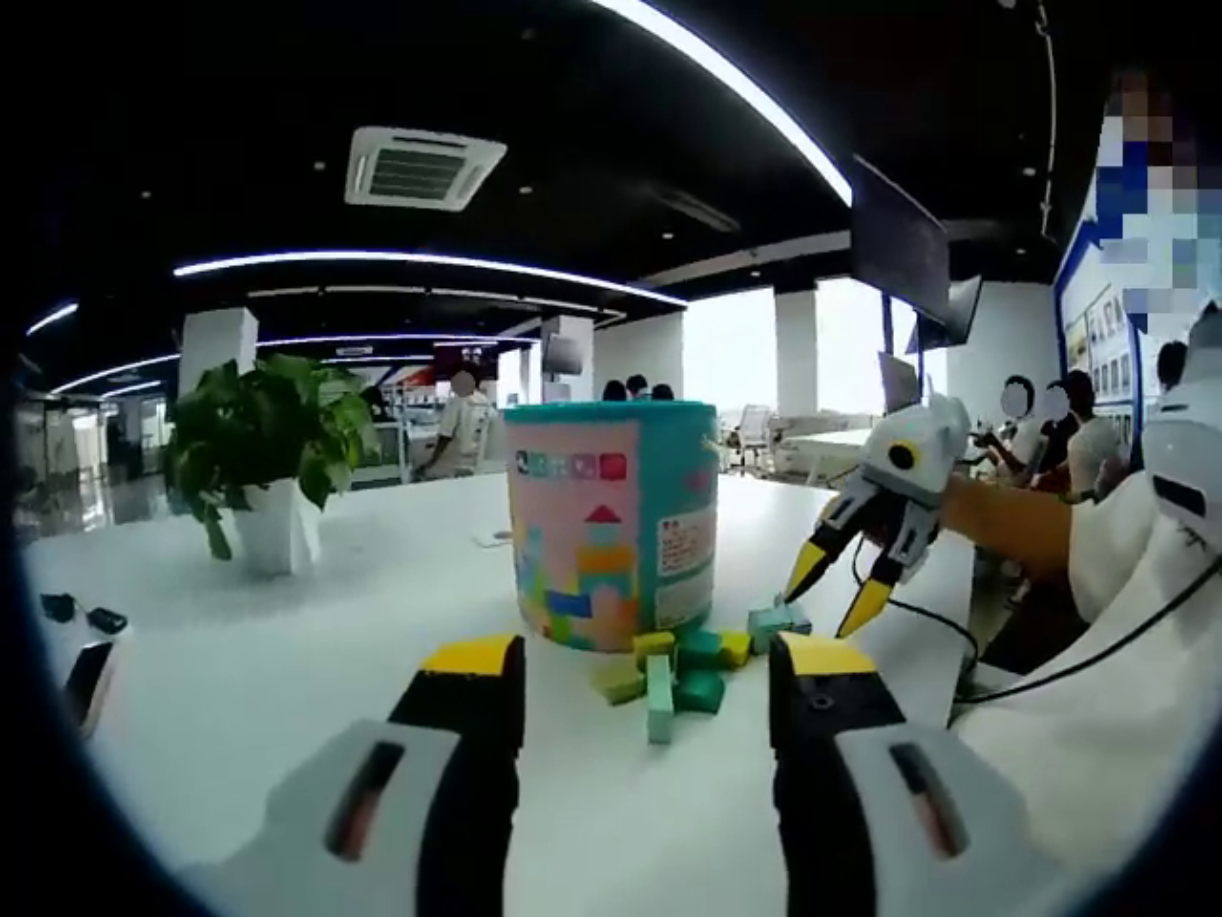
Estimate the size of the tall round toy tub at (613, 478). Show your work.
True span ≈ 17.3 cm
Opposite edges: (512, 526), (715, 526)
Apparent span = 715 - 512 = 203 px
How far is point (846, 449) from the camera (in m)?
2.134
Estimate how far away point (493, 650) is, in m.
0.093
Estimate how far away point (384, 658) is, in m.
0.266
